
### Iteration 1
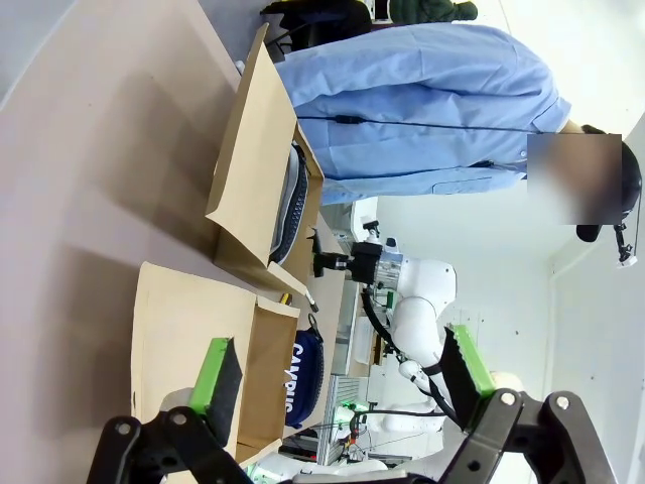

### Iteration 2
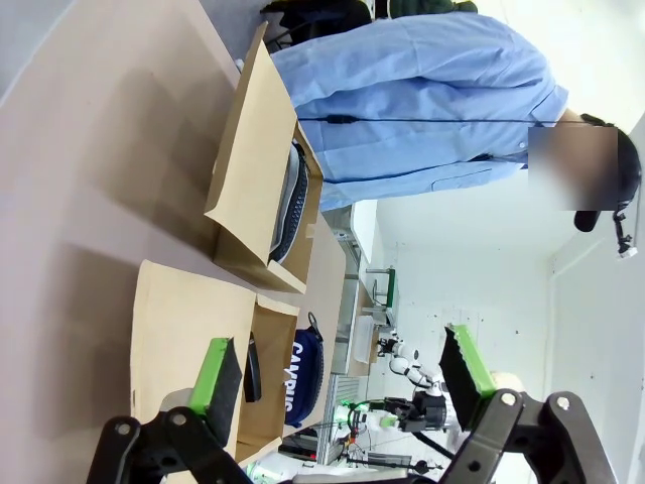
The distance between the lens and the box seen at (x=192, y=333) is 331mm.
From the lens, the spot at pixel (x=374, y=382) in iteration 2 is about 2675mm away.
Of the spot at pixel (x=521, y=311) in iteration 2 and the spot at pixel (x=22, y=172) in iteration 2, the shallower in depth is the spot at pixel (x=22, y=172) in iteration 2.
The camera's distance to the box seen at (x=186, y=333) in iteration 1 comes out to 324mm.
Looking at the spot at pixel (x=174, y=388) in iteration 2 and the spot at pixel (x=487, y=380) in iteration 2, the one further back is the spot at pixel (x=174, y=388) in iteration 2.
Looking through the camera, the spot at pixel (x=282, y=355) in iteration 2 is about 531mm away.
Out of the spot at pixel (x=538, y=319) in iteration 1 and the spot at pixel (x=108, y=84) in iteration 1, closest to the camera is the spot at pixel (x=108, y=84) in iteration 1.
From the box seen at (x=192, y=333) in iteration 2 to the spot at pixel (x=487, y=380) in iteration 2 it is 293mm.
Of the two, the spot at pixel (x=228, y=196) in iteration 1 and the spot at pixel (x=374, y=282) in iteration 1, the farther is the spot at pixel (x=374, y=282) in iteration 1.
